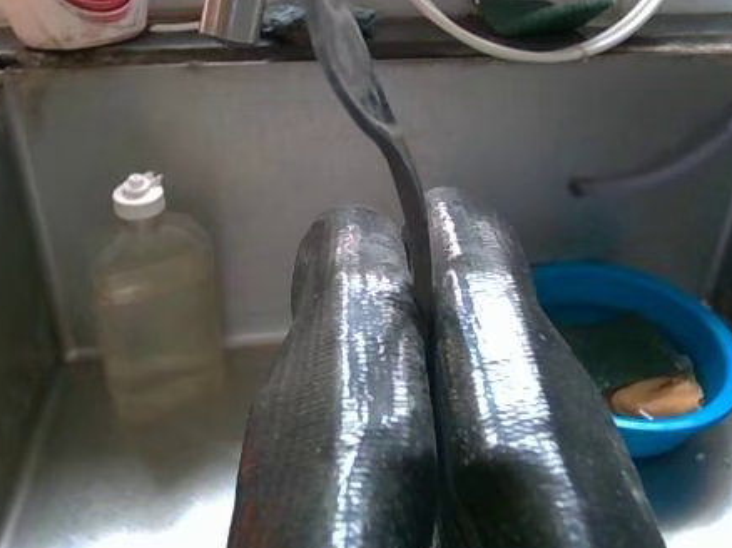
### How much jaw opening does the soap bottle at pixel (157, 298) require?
roughly 6.9 cm

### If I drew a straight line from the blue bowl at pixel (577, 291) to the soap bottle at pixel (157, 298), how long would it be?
Around 29.3 cm.

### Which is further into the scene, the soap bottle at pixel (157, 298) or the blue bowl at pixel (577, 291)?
I think the blue bowl.

